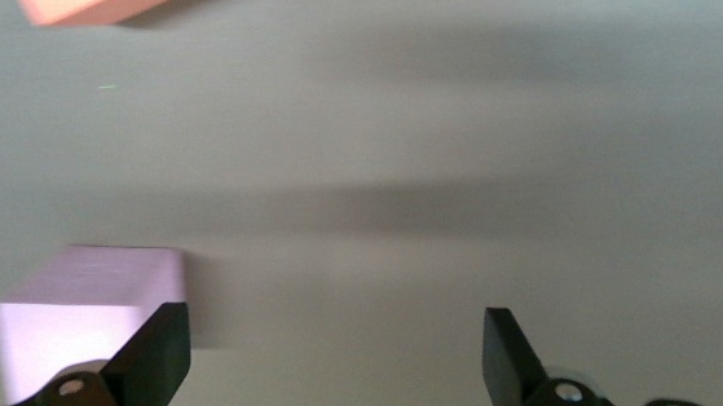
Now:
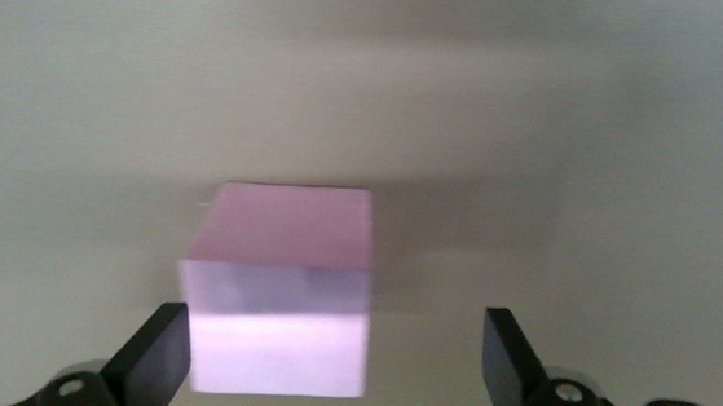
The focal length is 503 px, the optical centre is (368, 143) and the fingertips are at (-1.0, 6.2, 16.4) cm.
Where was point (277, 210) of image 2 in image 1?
[94, 265]
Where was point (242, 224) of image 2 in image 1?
[62, 276]
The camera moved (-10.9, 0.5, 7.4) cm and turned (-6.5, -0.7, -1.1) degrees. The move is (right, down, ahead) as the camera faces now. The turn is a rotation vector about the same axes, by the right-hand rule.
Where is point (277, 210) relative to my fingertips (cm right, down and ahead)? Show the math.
Match in image 1: (94, 265)
Lens distortion: small
With the camera's turn undone = (94, 265) rotated by (6.5, 0.7, 1.1) degrees = (106, 200)
Parallax in x = 106 - 277 = -171 px
Pixels from centre = 106 - 368 = -262 px
Depth = (focal length × move right - pixels from centre × move ahead) / parallax = (503 × (-10.9) - (-262) × 7.4) / (-171) = (-5482.7 - (-1938.8)) / (-171) = -3543.9 / (-171) = 20.7 cm
Right of the camera = (x - centre x) × depth / focal length = (277 - 368) × 20.7 / 503 = -3.7 cm
Down from the camera = (y - centre y) × depth / focal length = (210 - 143) × 20.7 / 503 = 2.8 cm
Offset = (right, down, depth) - fingertips = (-3.7, 2.8, 20.7) - (-1.0, 6.2, 16.4) = (-2.7, -3.4, 4.3) cm
Between the fingers? no
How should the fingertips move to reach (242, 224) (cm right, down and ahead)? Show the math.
Match in image 1: (62, 276)
Lens distortion: small
With the camera's turn undone = (62, 276) rotated by (6.5, 0.7, 1.1) degrees = (75, 210)
Parallax in x = 75 - 242 = -167 px
Pixels from centre = 75 - 368 = -293 px
Depth = (focal length × move right - pixels from centre × move ahead) / parallax = (503 × (-10.9) - (-293) × 7.4) / (-167) = (-5482.7 - (-2168.2)) / (-167) = -3314.5 / (-167) = 19.8 cm
Right of the camera = (x - centre x) × depth / focal length = (242 - 368) × 19.8 / 503 = -5.0 cm
Down from the camera = (y - centre y) × depth / focal length = (224 - 143) × 19.8 / 503 = 3.2 cm
Offset = (right, down, depth) - fingertips = (-5.0, 3.2, 19.8) - (-1.0, 6.2, 16.4) = (-4.0, -3.0, 3.4) cm
Between the fingers? no
